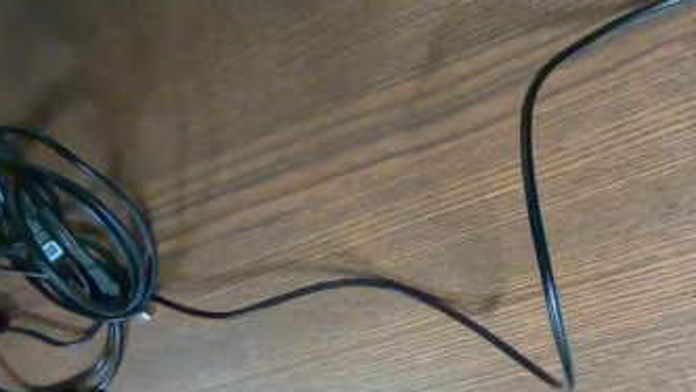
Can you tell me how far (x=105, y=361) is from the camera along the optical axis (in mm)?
385

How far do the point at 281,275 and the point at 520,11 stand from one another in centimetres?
16.1

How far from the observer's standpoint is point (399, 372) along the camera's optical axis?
1.010 feet

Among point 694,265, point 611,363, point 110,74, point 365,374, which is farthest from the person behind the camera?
point 110,74

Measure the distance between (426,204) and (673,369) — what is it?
0.12 m

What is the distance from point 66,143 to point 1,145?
40 mm

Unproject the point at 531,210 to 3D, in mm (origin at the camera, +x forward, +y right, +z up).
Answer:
(266, 74, -6)

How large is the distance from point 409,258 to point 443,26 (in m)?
0.10

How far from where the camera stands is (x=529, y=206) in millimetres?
266

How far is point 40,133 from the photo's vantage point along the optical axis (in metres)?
0.37

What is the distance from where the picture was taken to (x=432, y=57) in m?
0.27

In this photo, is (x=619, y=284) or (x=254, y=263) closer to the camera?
(x=619, y=284)

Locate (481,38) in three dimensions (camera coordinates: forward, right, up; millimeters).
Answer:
(262, 53, 62)

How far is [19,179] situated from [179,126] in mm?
83

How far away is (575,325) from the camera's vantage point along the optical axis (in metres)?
0.27

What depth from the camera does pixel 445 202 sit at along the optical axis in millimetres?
282

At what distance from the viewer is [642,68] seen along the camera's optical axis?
0.777ft

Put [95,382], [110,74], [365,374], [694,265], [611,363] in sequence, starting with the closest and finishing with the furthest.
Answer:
[694,265] → [611,363] → [365,374] → [110,74] → [95,382]

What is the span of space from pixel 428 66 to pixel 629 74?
0.08m

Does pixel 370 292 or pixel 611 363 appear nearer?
pixel 611 363

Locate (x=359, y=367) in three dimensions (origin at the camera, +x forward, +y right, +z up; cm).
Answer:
(31.7, 0.7, -7.9)

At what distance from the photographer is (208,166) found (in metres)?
0.33

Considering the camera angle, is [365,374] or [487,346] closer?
[487,346]
